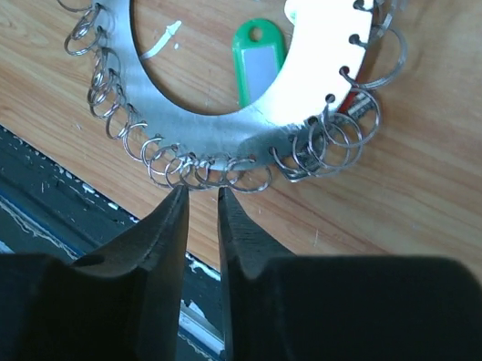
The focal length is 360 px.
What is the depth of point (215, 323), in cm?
22.3
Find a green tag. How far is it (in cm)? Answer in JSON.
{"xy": [258, 42], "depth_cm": 15.2}
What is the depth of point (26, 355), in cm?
3.1
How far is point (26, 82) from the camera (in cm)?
23.7
